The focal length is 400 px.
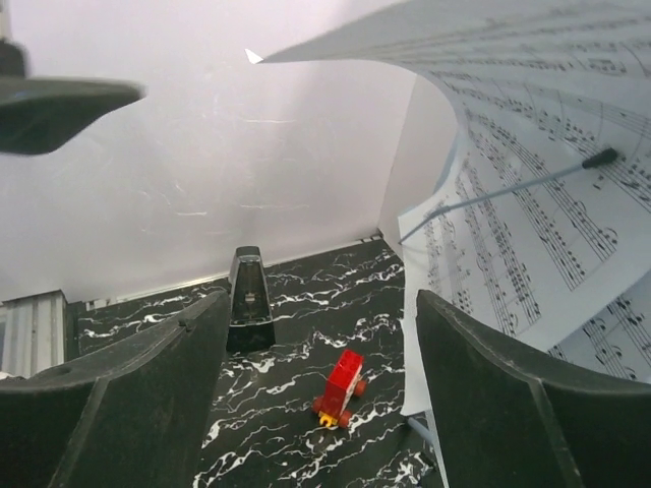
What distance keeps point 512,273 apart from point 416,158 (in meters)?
0.714

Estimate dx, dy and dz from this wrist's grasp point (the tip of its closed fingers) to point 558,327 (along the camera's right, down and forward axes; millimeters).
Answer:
(104, 16, 26)

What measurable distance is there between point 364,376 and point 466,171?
0.535 metres

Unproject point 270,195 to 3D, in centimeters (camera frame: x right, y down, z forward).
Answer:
(-11.9, -11.2, 85.3)

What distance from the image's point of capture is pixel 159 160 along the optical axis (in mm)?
695

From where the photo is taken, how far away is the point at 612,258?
0.506 ft

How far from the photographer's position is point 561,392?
0.190 feet

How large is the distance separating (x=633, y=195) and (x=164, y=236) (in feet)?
2.588

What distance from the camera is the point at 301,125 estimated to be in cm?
77.8

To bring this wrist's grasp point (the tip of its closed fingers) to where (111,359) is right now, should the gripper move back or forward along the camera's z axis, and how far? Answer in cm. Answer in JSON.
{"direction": "back", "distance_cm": 6.7}

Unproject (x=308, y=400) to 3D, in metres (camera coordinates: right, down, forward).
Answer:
(-0.030, 0.263, 0.687)

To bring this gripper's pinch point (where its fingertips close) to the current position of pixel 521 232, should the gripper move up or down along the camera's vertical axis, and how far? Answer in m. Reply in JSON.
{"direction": "up", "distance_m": 0.028}

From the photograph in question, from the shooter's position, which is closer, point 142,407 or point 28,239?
point 142,407

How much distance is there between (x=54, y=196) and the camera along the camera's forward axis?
2.153 feet

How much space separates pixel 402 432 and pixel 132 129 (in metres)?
0.669

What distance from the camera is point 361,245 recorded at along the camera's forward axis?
3.334ft

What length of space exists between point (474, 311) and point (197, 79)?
593 millimetres

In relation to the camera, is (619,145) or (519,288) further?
(519,288)

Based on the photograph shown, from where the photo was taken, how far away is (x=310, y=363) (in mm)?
741

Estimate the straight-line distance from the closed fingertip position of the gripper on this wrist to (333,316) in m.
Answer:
0.693

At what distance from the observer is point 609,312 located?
155mm

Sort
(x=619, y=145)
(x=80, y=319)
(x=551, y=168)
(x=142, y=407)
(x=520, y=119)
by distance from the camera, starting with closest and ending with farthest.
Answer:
(x=142, y=407) < (x=619, y=145) < (x=551, y=168) < (x=520, y=119) < (x=80, y=319)

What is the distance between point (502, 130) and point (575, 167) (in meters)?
0.070

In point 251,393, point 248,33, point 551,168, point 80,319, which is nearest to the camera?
point 551,168

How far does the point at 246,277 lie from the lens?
66.0cm

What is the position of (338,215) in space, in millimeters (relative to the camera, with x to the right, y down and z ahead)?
(30, -81, 987)

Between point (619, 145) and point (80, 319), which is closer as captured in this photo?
point (619, 145)
